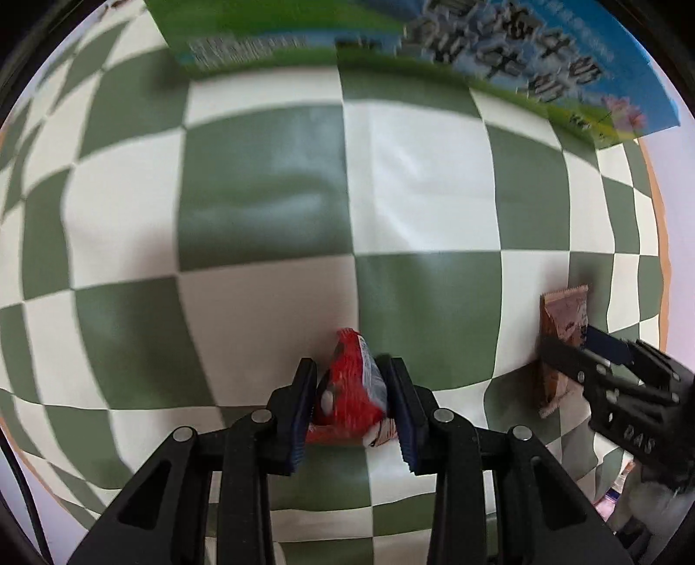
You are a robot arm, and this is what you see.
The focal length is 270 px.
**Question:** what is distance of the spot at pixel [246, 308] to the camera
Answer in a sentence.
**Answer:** The spot at pixel [246, 308] lies at roughly 10.7 centimetres from the camera.

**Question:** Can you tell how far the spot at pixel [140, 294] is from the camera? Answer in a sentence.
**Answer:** From the viewpoint of this photo, the spot at pixel [140, 294] is 9.8 centimetres away.

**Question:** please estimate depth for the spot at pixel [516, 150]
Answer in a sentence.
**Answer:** Seen from the camera, the spot at pixel [516, 150] lies at a depth of 10.9 centimetres.

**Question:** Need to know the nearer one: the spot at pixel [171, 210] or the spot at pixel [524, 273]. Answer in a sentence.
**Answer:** Comparing the spot at pixel [171, 210] with the spot at pixel [524, 273], the nearer to the camera is the spot at pixel [171, 210].

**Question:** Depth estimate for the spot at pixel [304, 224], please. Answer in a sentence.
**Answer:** Along the camera's viewing axis, the spot at pixel [304, 224] is 10.5 centimetres out.

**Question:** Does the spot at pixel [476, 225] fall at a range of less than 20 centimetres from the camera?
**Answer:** Yes

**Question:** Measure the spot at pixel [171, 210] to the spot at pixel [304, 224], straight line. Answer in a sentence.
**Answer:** In the real scene, the spot at pixel [171, 210] and the spot at pixel [304, 224] are separated by 6.1 centimetres, point to point.

